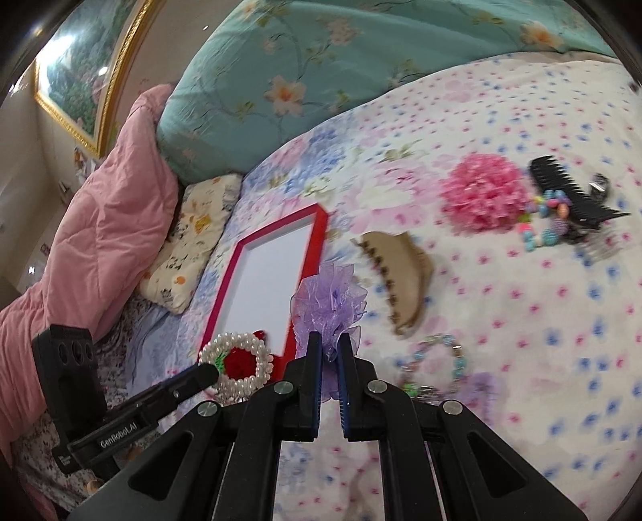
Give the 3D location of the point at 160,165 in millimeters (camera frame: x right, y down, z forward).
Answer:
(-544, -360, 618)

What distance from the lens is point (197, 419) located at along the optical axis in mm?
61

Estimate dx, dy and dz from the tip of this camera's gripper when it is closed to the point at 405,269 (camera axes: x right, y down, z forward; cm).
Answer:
(7.1, -4.2, 8.6)

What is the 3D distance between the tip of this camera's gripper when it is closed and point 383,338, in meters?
0.108

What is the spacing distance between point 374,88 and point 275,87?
0.696 feet

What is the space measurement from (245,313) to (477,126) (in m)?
0.461

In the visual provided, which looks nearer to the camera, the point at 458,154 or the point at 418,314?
the point at 418,314

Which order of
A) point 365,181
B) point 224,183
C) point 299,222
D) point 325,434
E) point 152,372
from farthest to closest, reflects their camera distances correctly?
point 224,183 > point 152,372 > point 299,222 > point 365,181 > point 325,434

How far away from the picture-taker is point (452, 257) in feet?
0.695

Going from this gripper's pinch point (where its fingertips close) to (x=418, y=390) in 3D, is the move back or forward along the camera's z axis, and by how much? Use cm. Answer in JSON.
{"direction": "forward", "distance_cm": 5.0}

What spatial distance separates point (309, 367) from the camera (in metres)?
0.093

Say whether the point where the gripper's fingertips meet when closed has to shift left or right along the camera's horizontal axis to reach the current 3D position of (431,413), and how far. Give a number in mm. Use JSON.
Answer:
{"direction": "right", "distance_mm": 35}

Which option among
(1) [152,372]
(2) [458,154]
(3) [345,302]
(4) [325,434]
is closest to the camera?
(3) [345,302]

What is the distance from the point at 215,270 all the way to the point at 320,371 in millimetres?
527

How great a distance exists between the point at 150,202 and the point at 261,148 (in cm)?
38.0

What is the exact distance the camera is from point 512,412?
0.360ft

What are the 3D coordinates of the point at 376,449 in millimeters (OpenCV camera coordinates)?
(43, 148, 169)

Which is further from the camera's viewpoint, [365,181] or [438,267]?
[365,181]

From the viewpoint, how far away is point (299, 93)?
42.2 cm

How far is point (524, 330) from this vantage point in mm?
133

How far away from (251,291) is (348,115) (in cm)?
38.9

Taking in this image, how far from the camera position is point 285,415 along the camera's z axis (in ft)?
0.236

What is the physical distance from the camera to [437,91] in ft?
1.046

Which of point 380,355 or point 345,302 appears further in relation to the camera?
point 380,355

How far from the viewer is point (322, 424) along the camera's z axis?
0.678ft

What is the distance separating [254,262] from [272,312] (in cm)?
14.1

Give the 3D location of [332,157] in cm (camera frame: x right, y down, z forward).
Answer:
(1.2, -23.2, 44.8)
